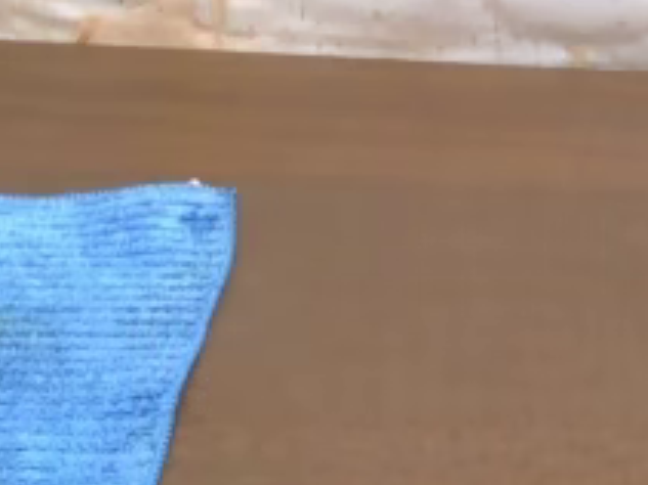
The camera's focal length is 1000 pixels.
farther from lens, the surface at (431, 443) or the surface at (492, 222) = the surface at (492, 222)
shallower of the surface at (382, 44) and the surface at (634, 388) = the surface at (634, 388)
sensor-to-bare table at pixel (538, 336) distance = 392 mm
real distance the surface at (431, 443) to the bare table at pixel (538, 336) = 75 mm
dist the surface at (520, 47) to the surface at (634, 388) = 304 mm
